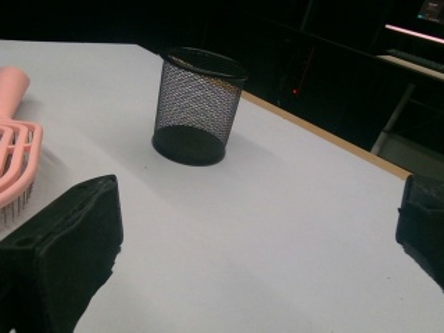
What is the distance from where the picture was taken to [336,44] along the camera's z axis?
1.072 m

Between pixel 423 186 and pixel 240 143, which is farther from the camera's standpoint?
pixel 240 143

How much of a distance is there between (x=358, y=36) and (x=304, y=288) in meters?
1.644

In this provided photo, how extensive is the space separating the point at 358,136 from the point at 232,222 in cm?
160.3

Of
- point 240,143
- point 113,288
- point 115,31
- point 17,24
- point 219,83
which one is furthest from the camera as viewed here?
point 115,31

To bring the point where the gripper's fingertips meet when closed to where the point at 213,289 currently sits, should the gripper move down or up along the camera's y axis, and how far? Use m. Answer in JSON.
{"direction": "down", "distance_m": 0.073}

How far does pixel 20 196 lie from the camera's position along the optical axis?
199 mm

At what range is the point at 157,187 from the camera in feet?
0.885

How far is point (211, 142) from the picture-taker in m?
0.310

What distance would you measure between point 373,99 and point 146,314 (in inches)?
66.30

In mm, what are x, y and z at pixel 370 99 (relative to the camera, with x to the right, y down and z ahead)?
(790, -360, 1575)

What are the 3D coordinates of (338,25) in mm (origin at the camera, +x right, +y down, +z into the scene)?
(655, -796, 1670)

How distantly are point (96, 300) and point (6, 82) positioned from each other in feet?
0.823

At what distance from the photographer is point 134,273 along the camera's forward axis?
0.192 meters

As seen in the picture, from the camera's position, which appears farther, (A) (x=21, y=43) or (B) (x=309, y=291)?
(A) (x=21, y=43)

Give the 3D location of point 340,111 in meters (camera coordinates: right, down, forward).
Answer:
(0.685, -0.316, 1.709)

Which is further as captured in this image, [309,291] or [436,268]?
[309,291]

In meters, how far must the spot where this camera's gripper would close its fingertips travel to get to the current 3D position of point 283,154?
0.284

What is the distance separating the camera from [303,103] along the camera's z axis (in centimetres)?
196.9

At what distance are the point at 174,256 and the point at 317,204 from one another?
0.162 meters

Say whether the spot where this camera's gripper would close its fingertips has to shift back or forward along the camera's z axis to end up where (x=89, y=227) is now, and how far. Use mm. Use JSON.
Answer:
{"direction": "back", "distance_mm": 40}

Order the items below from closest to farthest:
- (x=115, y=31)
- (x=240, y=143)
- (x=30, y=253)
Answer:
(x=30, y=253) < (x=240, y=143) < (x=115, y=31)

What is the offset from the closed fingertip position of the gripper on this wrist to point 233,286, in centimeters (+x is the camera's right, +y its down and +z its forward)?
(-0.5, 7.3, 8.8)

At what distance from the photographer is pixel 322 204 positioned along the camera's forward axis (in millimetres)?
307

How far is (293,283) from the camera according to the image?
0.212 meters

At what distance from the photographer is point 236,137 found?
394 millimetres
